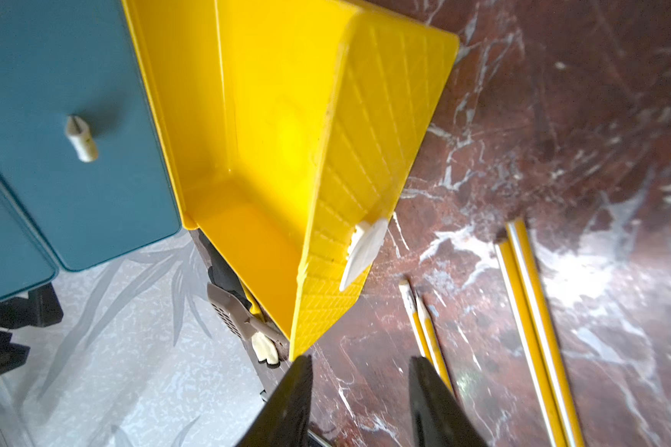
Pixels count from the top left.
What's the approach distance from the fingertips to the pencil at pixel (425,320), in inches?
2.4 in
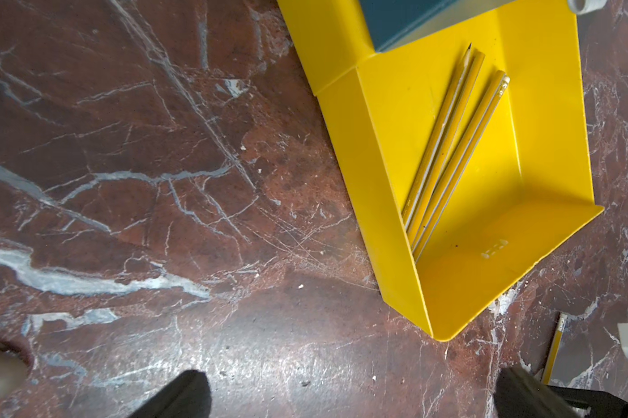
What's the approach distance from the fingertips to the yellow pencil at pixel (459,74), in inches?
7.8 in
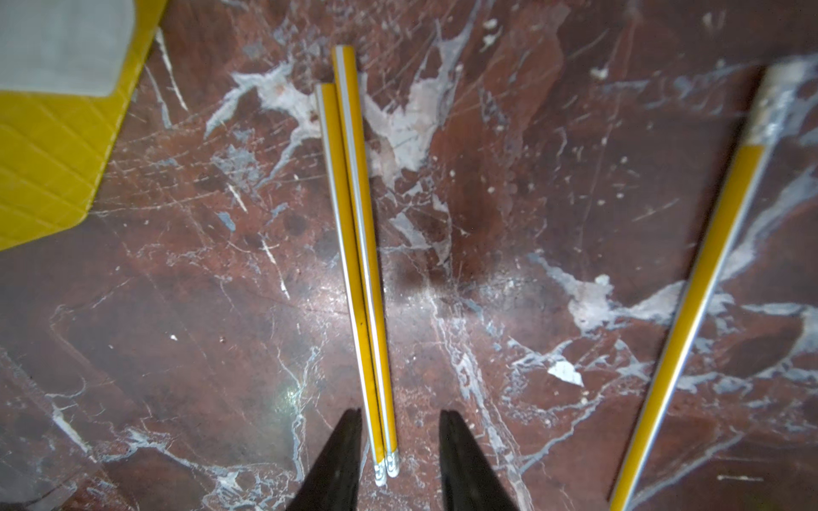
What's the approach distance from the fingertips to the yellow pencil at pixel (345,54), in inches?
1.7 in
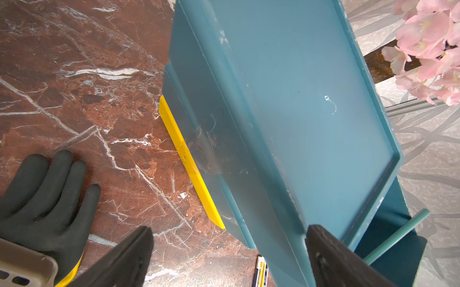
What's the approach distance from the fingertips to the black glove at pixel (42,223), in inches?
2.6 in
